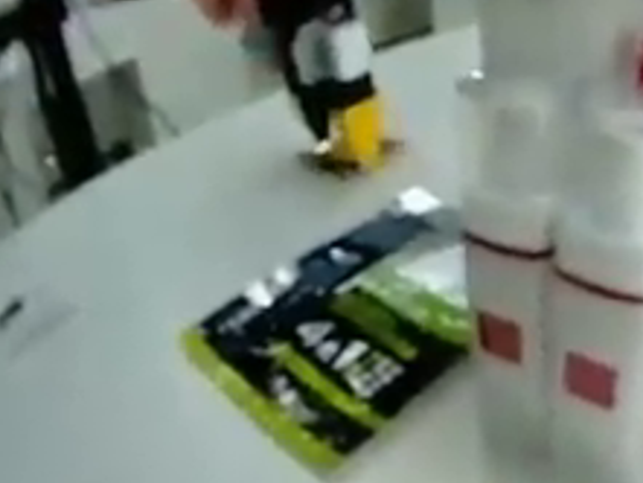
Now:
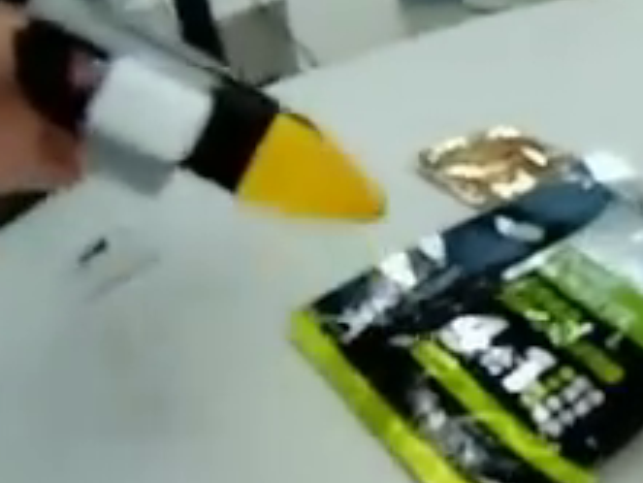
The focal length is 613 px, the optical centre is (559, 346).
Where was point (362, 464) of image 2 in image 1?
[238, 437]
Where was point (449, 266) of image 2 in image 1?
[295, 288]
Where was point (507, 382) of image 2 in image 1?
[334, 365]
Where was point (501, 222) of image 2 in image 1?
[334, 252]
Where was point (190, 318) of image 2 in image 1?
[98, 352]
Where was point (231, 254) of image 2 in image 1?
[123, 300]
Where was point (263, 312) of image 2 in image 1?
[155, 341]
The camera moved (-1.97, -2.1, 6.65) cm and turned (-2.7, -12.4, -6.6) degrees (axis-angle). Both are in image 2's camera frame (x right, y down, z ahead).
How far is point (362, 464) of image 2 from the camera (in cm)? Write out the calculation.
Match in image 1: (238, 437)
Lens distortion: too large to triangulate
Depth by eye ≈ 16.3 cm
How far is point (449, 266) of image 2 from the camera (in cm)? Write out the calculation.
Match in image 1: (295, 288)
Lens distortion: too large to triangulate
Depth by eye ≈ 22.0 cm
